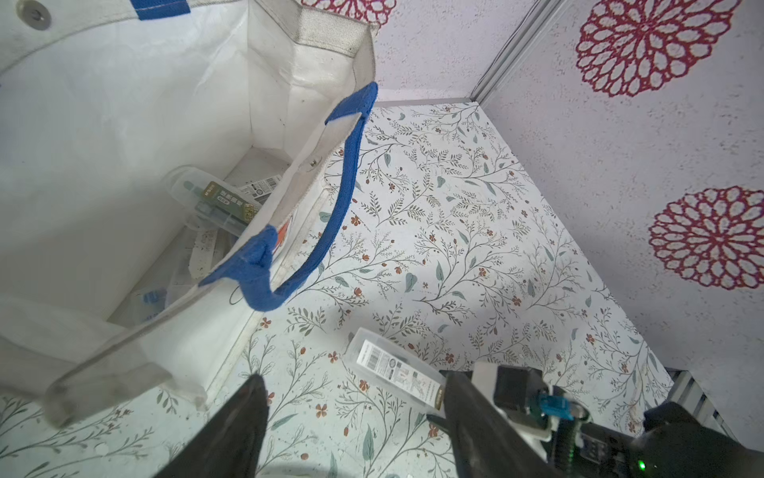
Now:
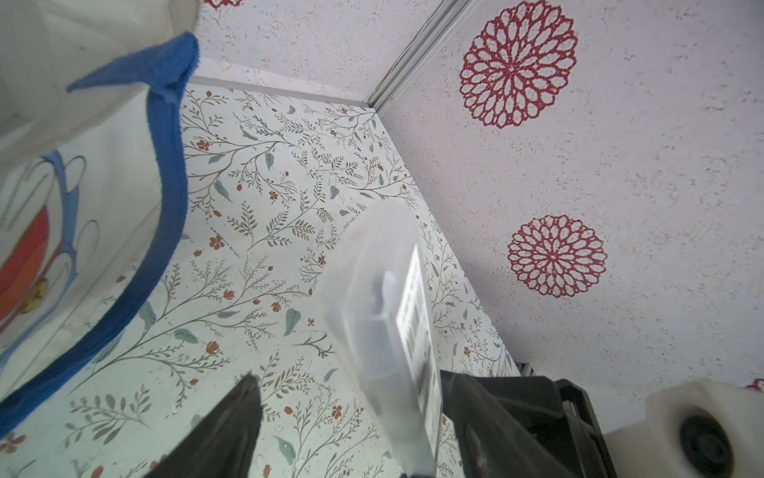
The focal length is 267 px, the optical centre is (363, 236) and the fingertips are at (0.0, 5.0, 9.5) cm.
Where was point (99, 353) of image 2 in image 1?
[298, 283]
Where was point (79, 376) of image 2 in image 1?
[291, 295]
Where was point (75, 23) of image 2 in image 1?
[303, 88]
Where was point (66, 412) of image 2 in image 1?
[286, 313]
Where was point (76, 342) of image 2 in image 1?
[288, 275]
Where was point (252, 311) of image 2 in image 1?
[381, 271]
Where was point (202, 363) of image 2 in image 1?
[352, 301]
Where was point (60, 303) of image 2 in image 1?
[280, 252]
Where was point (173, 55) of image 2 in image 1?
[368, 95]
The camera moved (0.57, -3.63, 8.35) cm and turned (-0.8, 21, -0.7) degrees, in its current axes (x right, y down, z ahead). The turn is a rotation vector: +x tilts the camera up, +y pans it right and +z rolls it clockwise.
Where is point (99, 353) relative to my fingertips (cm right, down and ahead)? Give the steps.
Same point in image 1: (298, 283)
Lens distortion: small
Without the rotation = (298, 283) rotated by (0.8, -21, 0.7) degrees = (178, 286)
Disparity in x = 178 - 99 = 79 px
Pixels from centre = 178 - 363 = -185 px
Depth = (focal length · move right - pixels from centre · move ahead) / disparity = (267 · 0.57 - (-185) · 8.35) / 79 = (152.19 - (-1544.75)) / 79 = 1696.94 / 79 = 21.5 cm
Right of the camera ≈ -21.3 cm
Down from the camera ≈ 8.8 cm
Offset = (right, down, depth) - fingertips = (-21.3, 8.8, 21.5) - (0.0, 5.0, 9.5) = (-21.3, 3.8, 12.0) cm
Between the fingers? no
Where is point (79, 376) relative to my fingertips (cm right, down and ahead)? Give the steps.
Same point in image 1: (291, 295)
Lens distortion: small
Without the rotation = (291, 295) rotated by (0.8, -21, 0.7) degrees = (168, 300)
Disparity in x = 168 - 79 = 89 px
Pixels from centre = 168 - 363 = -195 px
Depth = (focal length · move right - pixels from centre · move ahead) / disparity = (267 · 0.57 - (-195) · 8.35) / 89 = (152.19 - (-1628.25)) / 89 = 1780.44 / 89 = 20.0 cm
Right of the camera ≈ -21.4 cm
Down from the camera ≈ 9.9 cm
Offset = (right, down, depth) - fingertips = (-21.4, 9.9, 20.0) - (0.0, 5.0, 9.5) = (-21.4, 4.9, 10.5) cm
Between the fingers? no
